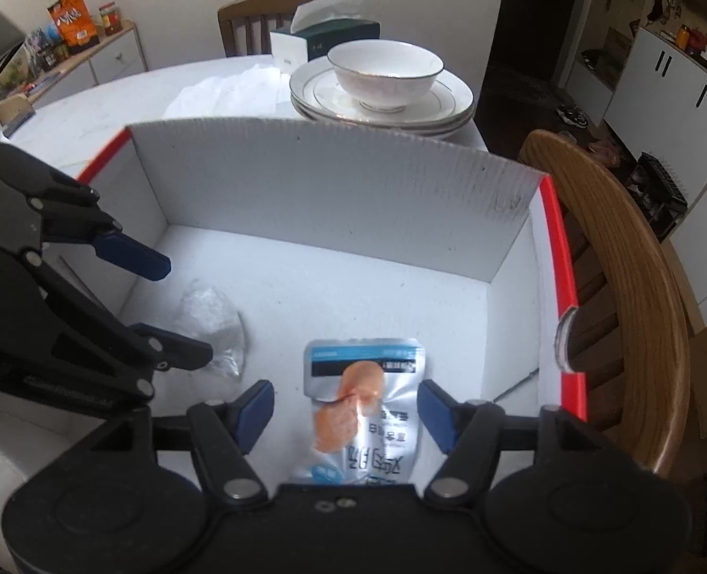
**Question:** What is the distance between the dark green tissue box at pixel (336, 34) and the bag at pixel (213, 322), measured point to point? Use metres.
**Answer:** Around 0.43 m.

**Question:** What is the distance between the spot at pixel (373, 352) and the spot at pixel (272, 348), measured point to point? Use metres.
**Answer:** Around 0.07 m.

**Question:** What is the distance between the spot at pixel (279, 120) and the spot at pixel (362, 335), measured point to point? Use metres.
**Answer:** Around 0.14 m.

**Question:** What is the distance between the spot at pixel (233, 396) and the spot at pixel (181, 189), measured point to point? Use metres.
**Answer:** Around 0.16 m.

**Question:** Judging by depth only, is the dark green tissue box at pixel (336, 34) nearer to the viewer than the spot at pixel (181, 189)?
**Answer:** Nope.

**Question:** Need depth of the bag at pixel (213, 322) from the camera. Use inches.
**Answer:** I'd estimate 8 in.

